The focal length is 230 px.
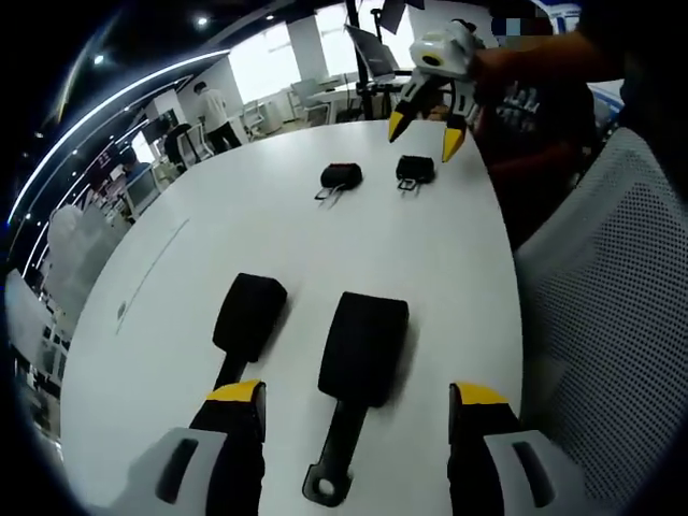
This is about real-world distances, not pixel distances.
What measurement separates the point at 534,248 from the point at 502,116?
0.681 metres

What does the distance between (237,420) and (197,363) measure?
14.8cm

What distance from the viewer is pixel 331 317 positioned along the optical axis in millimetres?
176

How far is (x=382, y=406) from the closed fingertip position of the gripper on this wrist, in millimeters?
37

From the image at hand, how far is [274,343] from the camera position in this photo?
17.0 centimetres

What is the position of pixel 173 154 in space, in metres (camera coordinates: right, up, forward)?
(-2.001, 1.310, 1.682)

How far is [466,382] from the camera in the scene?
0.420 feet

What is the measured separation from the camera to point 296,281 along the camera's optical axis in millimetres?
204

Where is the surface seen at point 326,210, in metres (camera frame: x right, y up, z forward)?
(-0.032, 0.073, 0.261)

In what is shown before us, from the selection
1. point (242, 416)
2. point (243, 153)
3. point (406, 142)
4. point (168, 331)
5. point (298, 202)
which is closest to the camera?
point (242, 416)

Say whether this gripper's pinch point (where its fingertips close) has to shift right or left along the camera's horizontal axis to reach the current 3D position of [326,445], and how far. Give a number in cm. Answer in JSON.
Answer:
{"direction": "left", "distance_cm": 2.1}

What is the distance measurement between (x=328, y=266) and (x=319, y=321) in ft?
0.182

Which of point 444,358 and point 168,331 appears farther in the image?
point 168,331

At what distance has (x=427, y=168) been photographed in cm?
26.9

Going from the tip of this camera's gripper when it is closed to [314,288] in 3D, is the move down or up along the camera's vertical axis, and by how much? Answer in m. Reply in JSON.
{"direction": "up", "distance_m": 0.044}

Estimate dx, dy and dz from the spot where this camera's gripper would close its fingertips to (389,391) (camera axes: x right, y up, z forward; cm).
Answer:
(2.1, -2.1, 2.0)

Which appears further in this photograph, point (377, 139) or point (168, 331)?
point (377, 139)

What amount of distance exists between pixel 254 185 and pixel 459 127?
12.97 inches

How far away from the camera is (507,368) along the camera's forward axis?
0.126 meters

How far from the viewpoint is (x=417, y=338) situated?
0.508ft

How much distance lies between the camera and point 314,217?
0.840 ft

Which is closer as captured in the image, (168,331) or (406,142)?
(168,331)

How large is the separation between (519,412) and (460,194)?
0.239 m

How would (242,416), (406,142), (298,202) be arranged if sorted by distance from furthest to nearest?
(406,142), (298,202), (242,416)

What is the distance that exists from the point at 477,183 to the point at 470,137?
0.198m

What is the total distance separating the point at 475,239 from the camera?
0.199 meters

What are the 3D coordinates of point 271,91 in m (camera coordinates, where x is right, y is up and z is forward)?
(-1.522, 3.346, 3.045)
